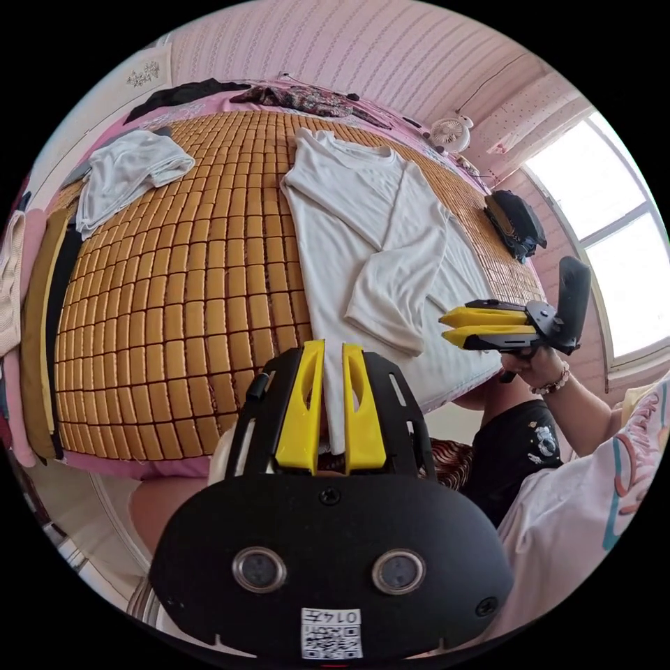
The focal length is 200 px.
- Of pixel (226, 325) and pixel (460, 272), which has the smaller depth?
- Pixel (226, 325).
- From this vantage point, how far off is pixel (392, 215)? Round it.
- ~32 centimeters.
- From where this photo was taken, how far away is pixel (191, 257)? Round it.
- ~18 centimeters.
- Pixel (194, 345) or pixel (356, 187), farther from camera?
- Pixel (356, 187).
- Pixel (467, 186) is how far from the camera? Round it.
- ~64 centimeters.
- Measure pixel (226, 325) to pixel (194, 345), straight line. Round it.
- ~4 centimeters.
